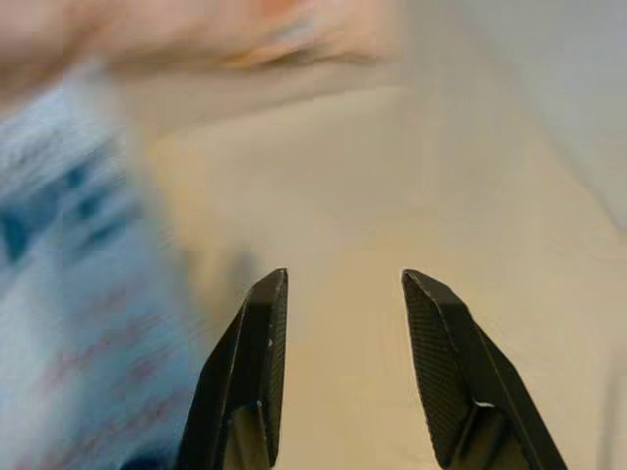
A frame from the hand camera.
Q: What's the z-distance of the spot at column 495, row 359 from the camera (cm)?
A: About 7.6 cm
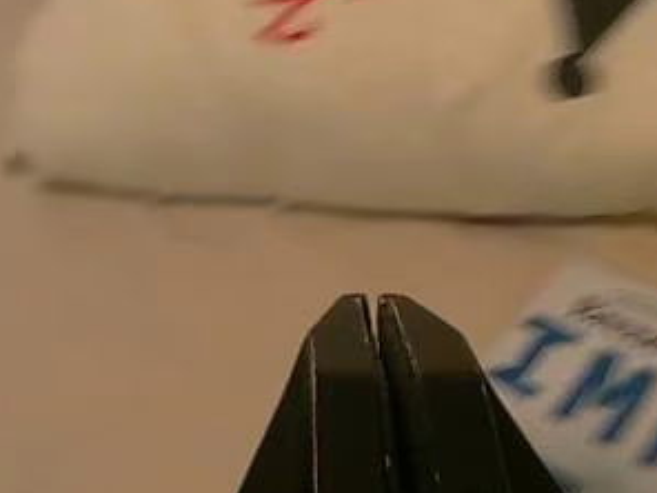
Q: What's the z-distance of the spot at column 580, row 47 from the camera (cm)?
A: About 36.9 cm
